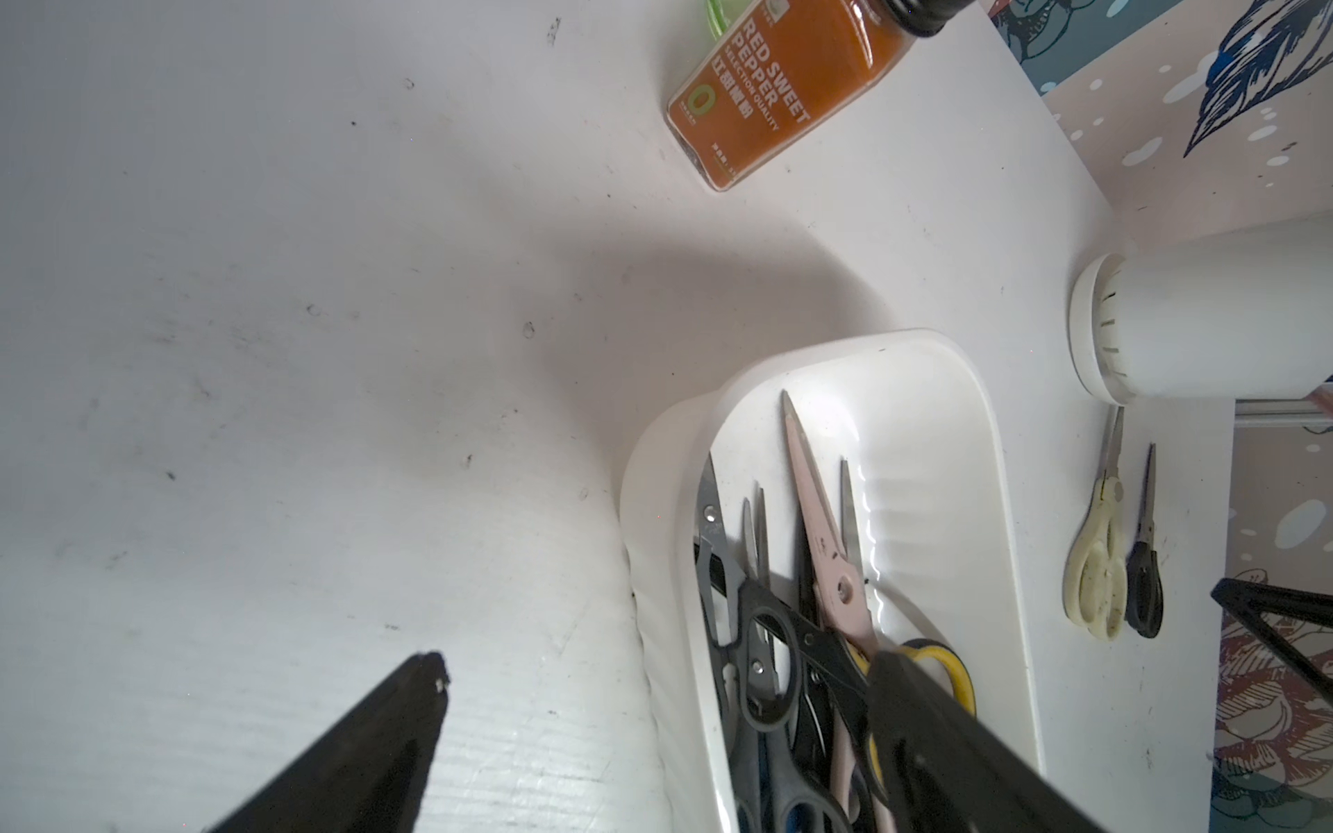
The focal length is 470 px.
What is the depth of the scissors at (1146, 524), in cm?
41.2
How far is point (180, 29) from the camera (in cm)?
12.8
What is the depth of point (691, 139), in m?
0.20
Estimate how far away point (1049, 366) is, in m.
0.36
